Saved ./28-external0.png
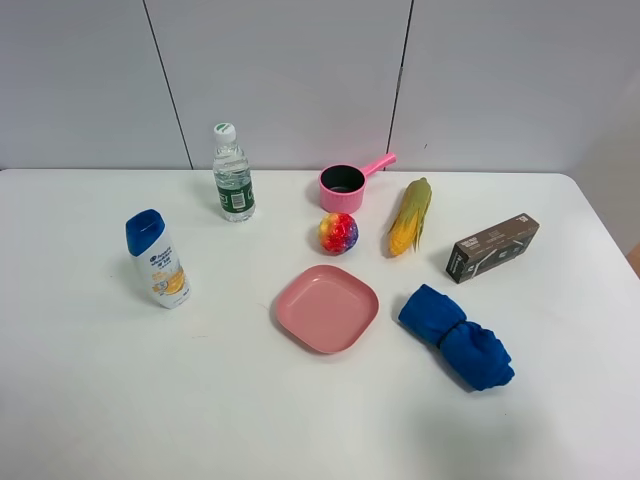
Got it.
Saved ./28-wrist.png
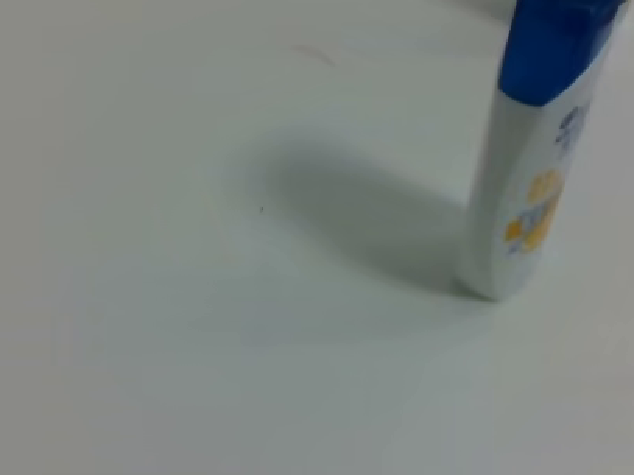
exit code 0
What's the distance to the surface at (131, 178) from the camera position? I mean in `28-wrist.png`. 48.2 centimetres
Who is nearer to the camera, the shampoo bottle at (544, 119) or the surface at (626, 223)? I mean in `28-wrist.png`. the shampoo bottle at (544, 119)
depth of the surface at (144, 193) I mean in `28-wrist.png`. 47.5 centimetres
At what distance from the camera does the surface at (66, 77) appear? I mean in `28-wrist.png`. 53.1 centimetres
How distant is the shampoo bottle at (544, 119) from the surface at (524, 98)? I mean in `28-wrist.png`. 1.1 centimetres
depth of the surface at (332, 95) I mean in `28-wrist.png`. 53.1 centimetres
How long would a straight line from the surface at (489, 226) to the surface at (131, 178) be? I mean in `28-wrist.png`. 18.8 centimetres
